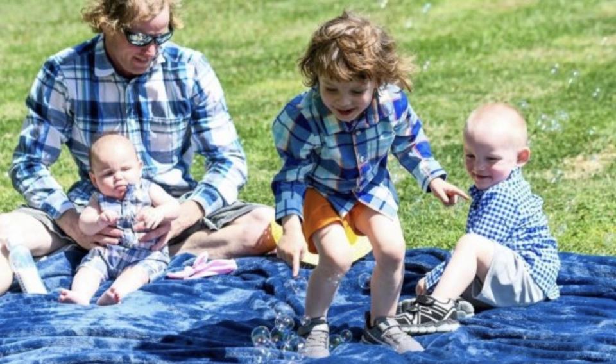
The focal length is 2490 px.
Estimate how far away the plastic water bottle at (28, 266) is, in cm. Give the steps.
Endpoints: (11, 237), (35, 294)
Physical size ≈ 24.9 cm
Apparent size = √((35 - 11)² + (294 - 237)²) = 62 px
Distance from the camera = focal length × physical size / apparent size = 2490 × 24.9 / 62 = 1000.0 cm
